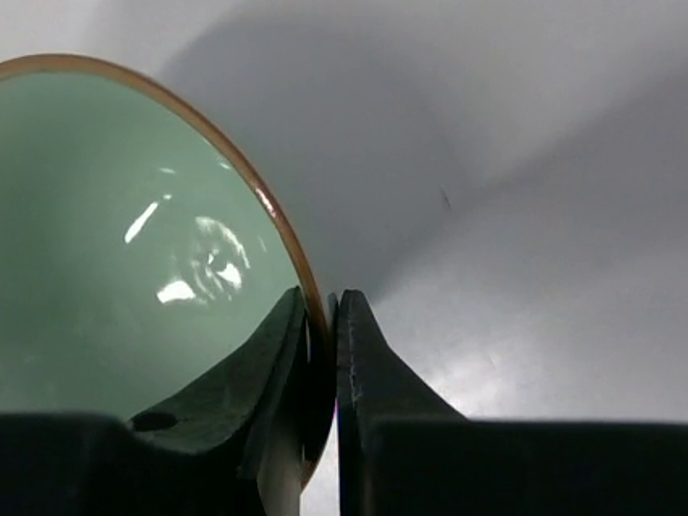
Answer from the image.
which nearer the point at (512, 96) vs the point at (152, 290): the point at (512, 96)
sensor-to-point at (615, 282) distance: 0.165 m
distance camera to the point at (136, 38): 0.188 m
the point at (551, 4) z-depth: 0.151 m
